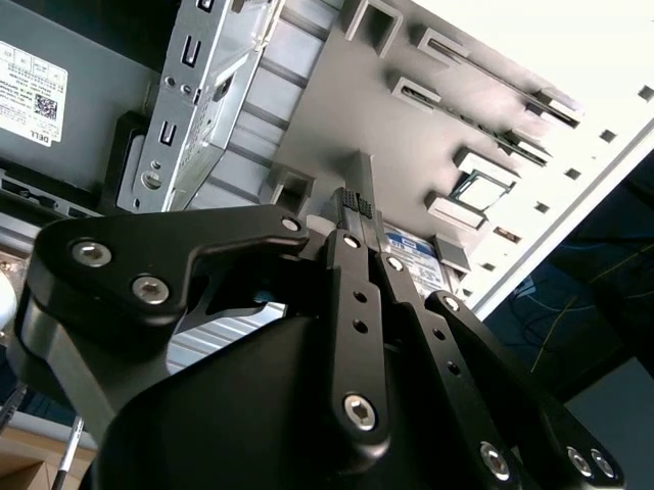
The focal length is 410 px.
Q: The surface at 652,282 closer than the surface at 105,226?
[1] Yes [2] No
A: [2]
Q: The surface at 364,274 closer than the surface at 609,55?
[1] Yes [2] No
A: [1]
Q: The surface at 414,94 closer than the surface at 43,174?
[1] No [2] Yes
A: [1]
